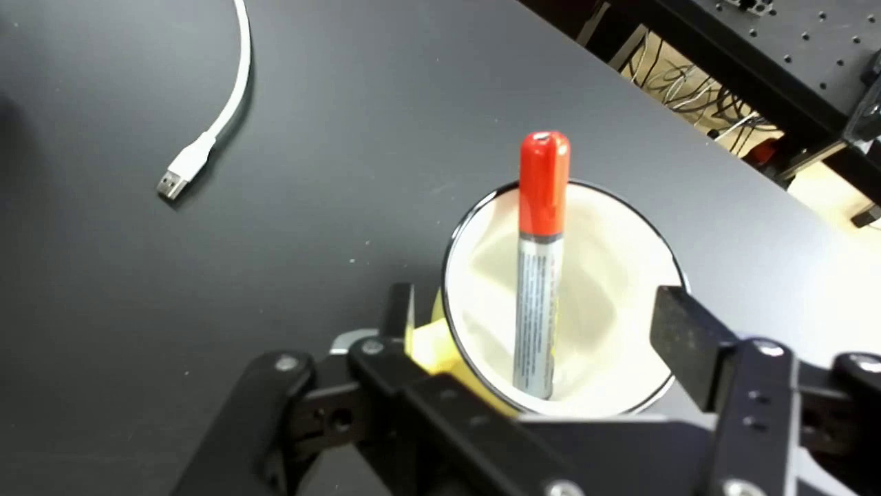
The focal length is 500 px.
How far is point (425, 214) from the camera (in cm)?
28.4
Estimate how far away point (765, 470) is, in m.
0.073
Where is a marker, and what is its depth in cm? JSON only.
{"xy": [542, 298], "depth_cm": 17.6}
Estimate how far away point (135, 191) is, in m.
0.268
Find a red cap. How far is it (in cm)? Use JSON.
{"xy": [537, 228], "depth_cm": 17.0}
